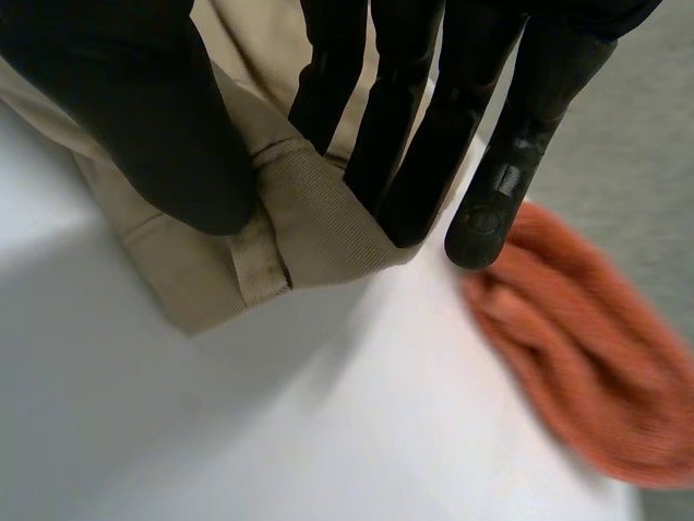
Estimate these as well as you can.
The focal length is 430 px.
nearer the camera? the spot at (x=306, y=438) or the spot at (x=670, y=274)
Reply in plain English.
The spot at (x=306, y=438), I think.

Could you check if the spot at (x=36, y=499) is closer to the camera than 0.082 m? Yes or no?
no

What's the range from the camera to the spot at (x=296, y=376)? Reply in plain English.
Maybe 0.173 m.

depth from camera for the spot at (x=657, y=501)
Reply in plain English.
I'd estimate 0.743 m.

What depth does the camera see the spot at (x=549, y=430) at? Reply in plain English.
That's 0.288 m.

